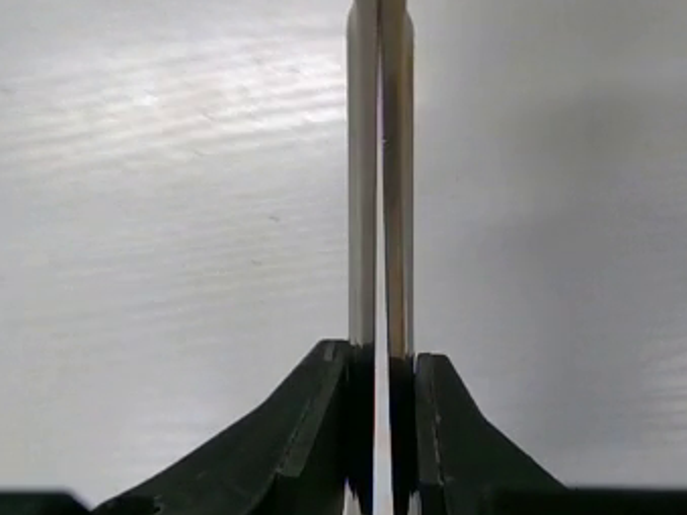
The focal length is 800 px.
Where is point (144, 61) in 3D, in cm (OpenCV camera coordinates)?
(-5.4, -5.3, 22.4)

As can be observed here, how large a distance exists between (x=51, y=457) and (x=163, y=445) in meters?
0.04

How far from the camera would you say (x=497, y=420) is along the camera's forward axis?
23.8 cm

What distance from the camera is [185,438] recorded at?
0.25m

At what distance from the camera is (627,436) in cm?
23.4

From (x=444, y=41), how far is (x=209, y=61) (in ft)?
0.21

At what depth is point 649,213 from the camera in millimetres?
217

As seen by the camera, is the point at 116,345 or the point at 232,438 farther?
the point at 116,345

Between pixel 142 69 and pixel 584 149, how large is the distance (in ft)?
0.40

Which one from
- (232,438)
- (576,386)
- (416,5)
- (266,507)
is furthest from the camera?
(576,386)

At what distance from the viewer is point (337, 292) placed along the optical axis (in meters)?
0.23

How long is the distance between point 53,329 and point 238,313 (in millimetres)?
57

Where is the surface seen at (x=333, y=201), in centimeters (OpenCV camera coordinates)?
(-0.3, -1.6, 22.7)

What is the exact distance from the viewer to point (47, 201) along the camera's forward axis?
0.778ft

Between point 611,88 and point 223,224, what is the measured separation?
0.375 feet

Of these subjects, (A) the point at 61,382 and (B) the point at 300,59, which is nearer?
(B) the point at 300,59

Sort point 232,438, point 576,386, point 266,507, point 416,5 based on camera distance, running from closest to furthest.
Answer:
point 266,507 < point 232,438 < point 416,5 < point 576,386

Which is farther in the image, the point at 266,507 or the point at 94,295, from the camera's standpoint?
the point at 94,295

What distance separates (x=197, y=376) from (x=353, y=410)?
12.2 cm

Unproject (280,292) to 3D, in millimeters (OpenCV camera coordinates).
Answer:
(-18, 10, 236)

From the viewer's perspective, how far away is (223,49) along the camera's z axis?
0.22 m

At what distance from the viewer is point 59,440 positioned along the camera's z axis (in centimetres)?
25.6

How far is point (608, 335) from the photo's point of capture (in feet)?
0.74
